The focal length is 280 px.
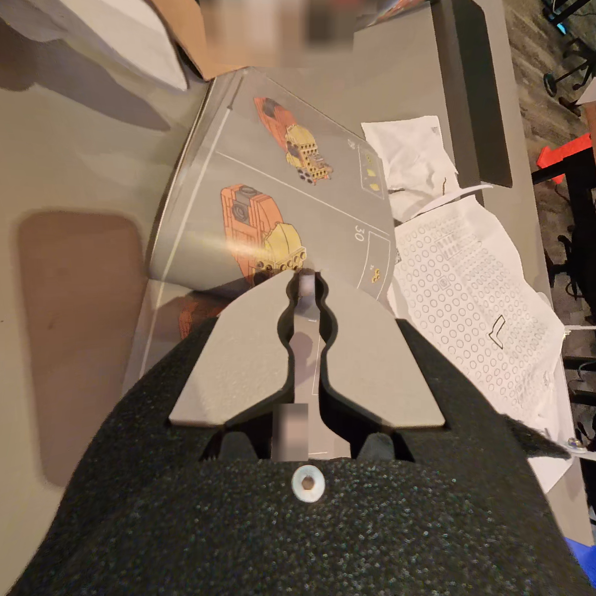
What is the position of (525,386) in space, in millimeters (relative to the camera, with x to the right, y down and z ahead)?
(193, 75, 230)

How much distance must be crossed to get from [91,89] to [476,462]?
0.712 feet

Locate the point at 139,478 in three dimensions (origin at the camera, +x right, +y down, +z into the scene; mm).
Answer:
(-30, 35, 55)

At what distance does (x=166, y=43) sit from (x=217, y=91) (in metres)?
0.066

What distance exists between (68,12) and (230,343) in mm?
112

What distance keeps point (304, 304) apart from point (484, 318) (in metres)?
0.167

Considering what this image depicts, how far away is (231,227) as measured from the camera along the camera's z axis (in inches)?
5.22

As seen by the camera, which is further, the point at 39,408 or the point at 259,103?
the point at 259,103

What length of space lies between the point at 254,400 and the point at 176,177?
11.1 centimetres

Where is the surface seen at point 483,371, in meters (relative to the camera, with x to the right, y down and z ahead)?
(0.145, 0.057, 0.212)

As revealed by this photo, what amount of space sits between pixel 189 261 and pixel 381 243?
0.113 meters

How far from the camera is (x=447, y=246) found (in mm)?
231

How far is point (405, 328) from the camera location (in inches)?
3.57

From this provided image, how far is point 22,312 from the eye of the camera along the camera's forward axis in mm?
123

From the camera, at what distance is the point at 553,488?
1.077ft

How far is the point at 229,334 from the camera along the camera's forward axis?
0.089 meters

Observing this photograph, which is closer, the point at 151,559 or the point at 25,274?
the point at 151,559

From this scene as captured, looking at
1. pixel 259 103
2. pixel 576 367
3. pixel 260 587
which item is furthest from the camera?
pixel 576 367

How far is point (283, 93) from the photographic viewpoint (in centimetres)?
19.0

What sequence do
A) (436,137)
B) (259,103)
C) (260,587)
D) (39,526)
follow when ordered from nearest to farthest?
1. (260,587)
2. (39,526)
3. (259,103)
4. (436,137)

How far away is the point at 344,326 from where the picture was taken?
0.301 feet

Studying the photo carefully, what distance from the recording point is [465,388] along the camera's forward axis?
72 millimetres

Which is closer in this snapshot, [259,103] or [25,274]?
[25,274]
